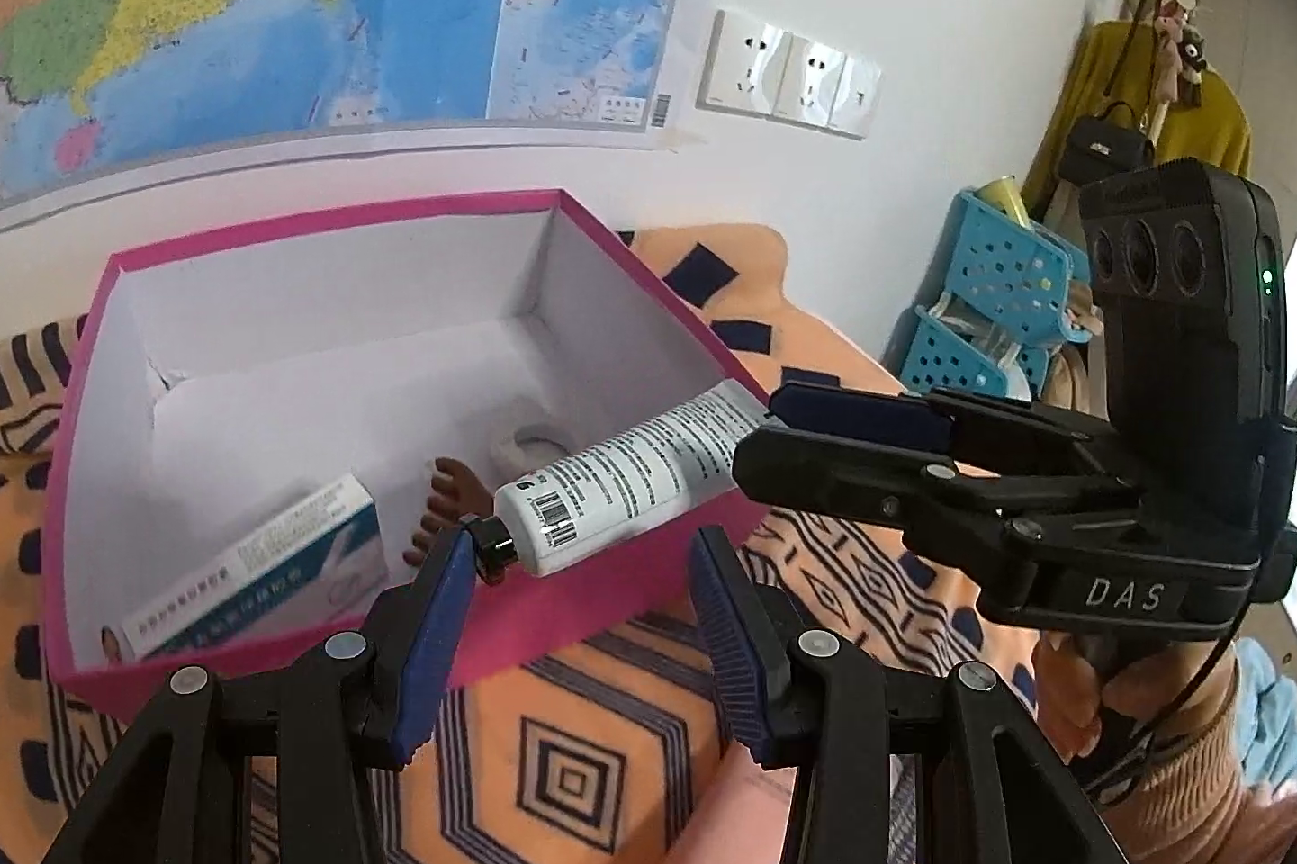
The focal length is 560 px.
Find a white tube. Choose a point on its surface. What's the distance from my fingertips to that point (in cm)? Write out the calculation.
Where the fingertips would meet: pixel (582, 541), depth ~ 13.1 cm
White tube: pixel (663, 468), depth ~ 13.9 cm
Forward = object depth - fingertip depth = 13.9 - 13.1 = 0.8 cm
Right of the fingertips ~ 2.1 cm
Down from the fingertips ~ -1.7 cm
Total distance = sqrt(forward**2 + right**2 + down**2) = sqrt(0.8**2 + 2.1**2 + (-1.7)**2) = 2.8 cm
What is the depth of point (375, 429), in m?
0.310
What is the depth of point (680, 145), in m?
0.420
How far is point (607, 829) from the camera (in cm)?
17.7
